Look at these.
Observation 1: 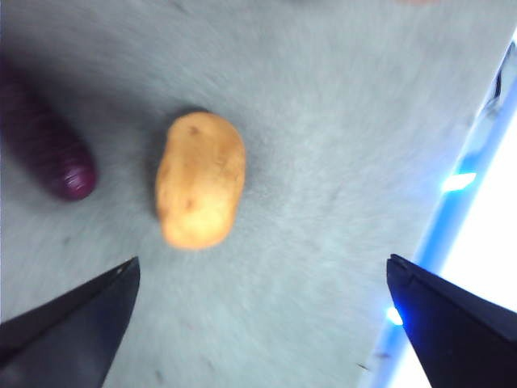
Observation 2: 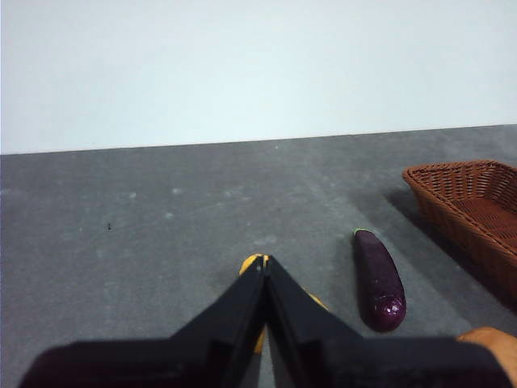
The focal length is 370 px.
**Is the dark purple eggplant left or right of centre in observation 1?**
left

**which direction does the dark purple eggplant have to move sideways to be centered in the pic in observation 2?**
left

